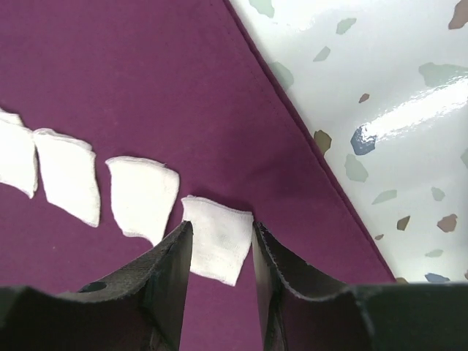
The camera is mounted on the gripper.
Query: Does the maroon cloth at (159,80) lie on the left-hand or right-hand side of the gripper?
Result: left
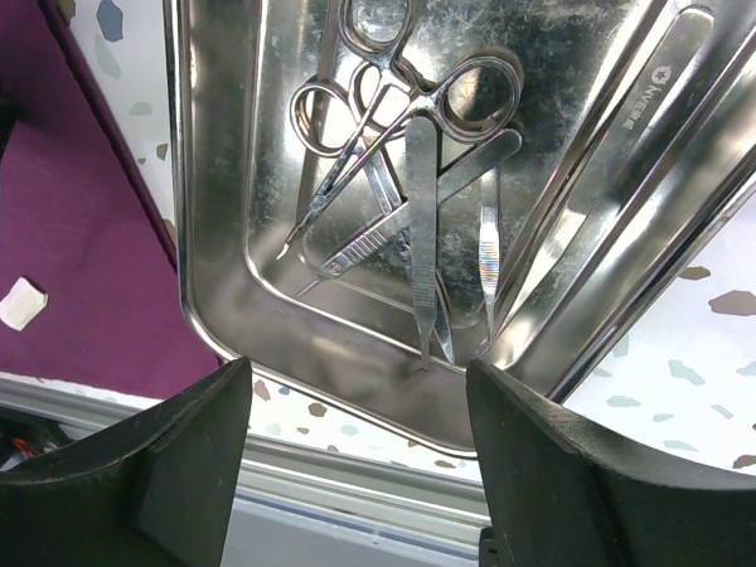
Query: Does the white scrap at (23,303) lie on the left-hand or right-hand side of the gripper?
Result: left
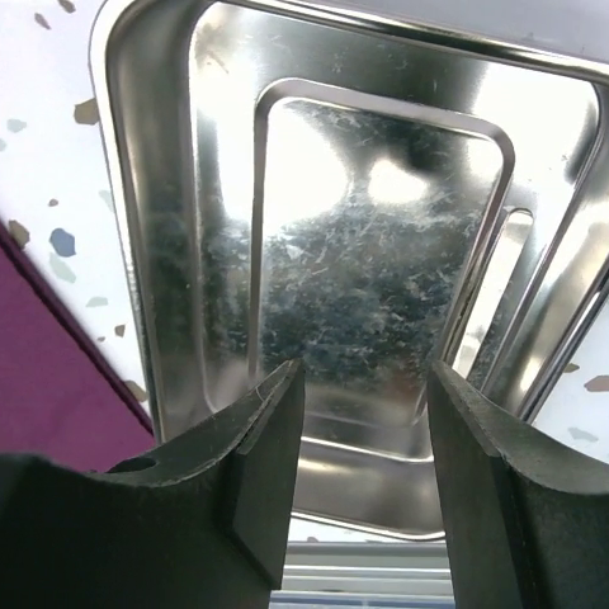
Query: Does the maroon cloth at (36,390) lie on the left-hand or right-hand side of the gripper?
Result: left
